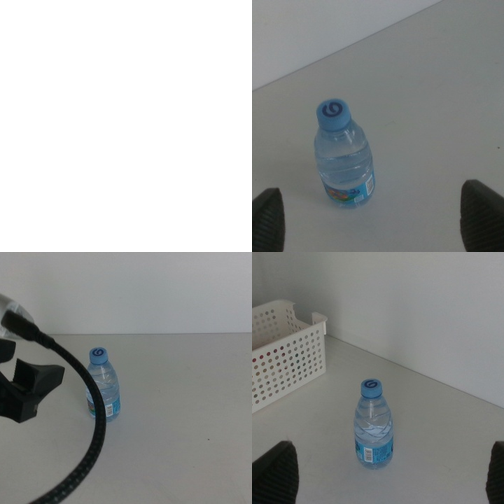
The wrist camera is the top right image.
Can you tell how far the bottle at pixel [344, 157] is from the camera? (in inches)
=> 12.8 in or so.
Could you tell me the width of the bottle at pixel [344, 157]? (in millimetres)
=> Around 62 mm, I'd say.
